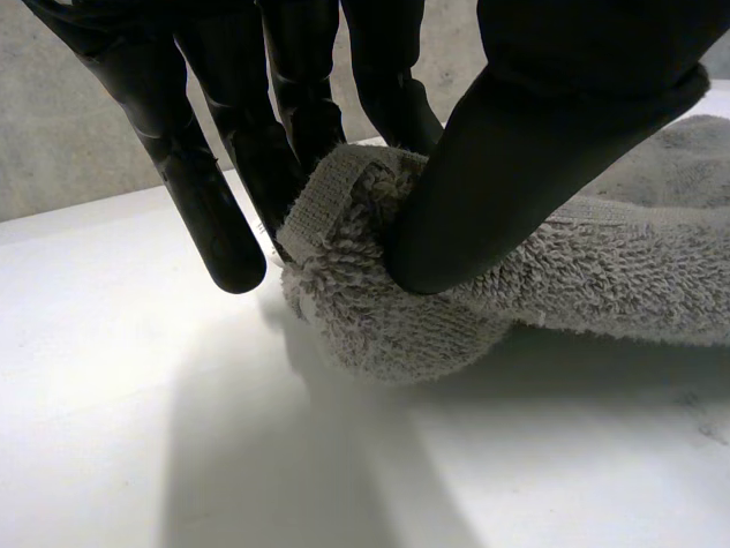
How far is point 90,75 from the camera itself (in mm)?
623

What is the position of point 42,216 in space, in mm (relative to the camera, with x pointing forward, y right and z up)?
(655, -470, 84)

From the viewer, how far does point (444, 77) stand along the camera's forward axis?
77.1 cm

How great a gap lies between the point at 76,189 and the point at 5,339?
340 mm

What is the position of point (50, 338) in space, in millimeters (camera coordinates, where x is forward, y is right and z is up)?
(402, -282, -58)

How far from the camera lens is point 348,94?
29.05 inches

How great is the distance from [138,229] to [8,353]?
0.223m

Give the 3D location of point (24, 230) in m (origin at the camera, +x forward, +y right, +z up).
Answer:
(0.614, -0.464, 0.060)

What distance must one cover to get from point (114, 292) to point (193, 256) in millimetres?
86

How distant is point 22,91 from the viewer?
60.8 centimetres

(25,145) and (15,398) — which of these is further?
(25,145)

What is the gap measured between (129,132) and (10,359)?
1.314ft

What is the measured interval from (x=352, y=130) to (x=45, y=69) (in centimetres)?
43.9

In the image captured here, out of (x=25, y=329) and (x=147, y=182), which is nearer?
(x=25, y=329)

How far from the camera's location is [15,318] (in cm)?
43.1

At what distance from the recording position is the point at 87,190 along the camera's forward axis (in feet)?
2.218

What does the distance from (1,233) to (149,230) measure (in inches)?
9.12

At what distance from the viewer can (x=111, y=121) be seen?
651 millimetres

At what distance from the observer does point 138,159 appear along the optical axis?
0.681 m

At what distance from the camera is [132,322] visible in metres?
0.410
